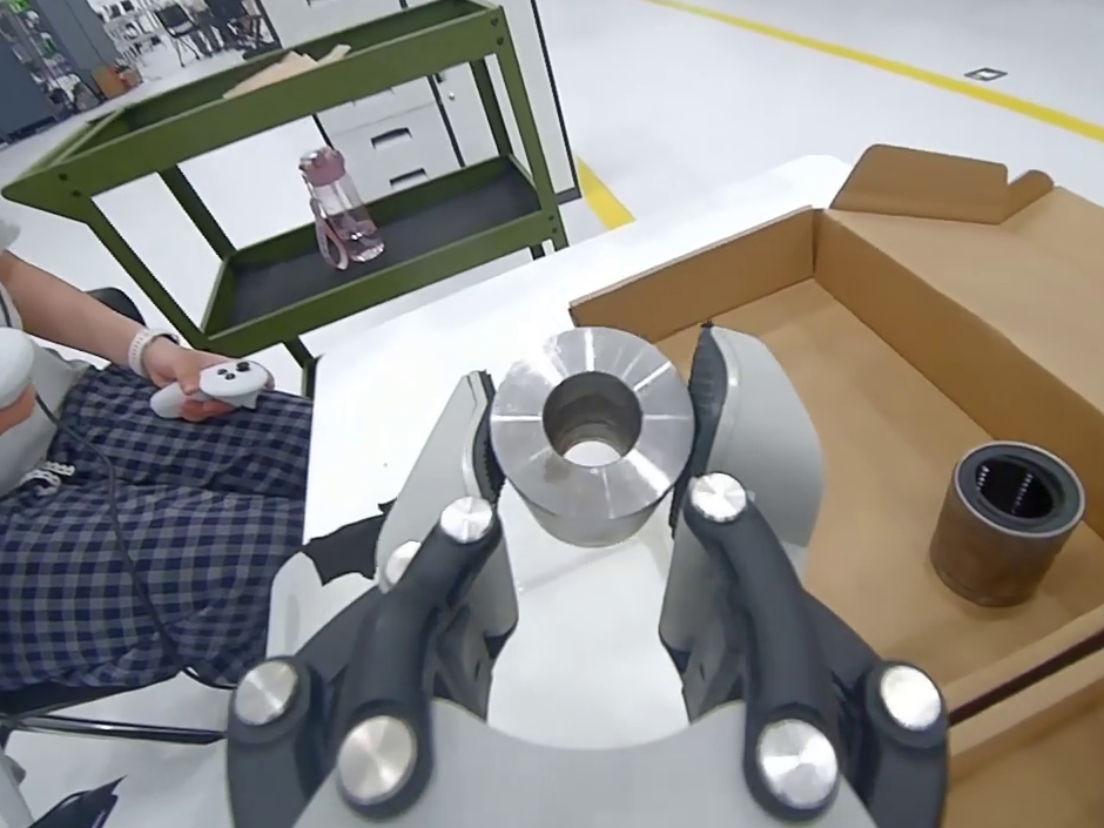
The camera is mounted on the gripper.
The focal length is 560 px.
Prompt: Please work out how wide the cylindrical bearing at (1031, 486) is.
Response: Around 53 millimeters

